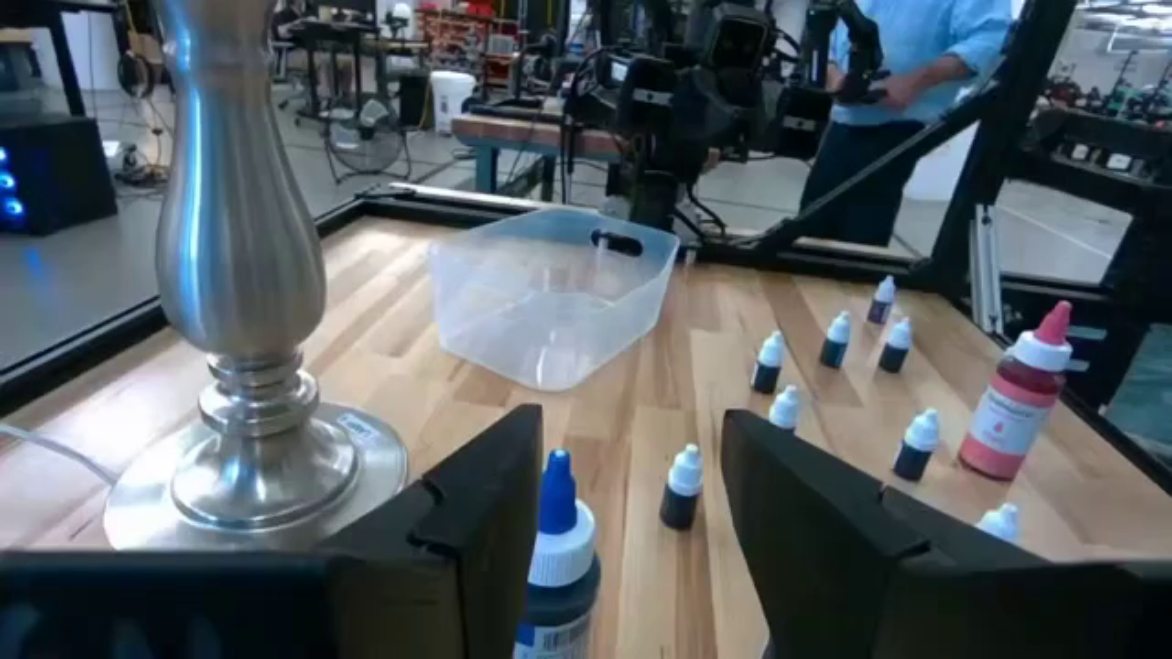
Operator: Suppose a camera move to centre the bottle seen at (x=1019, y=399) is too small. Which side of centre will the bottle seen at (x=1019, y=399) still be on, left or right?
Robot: right
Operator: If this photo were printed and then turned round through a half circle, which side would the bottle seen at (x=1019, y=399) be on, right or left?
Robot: left
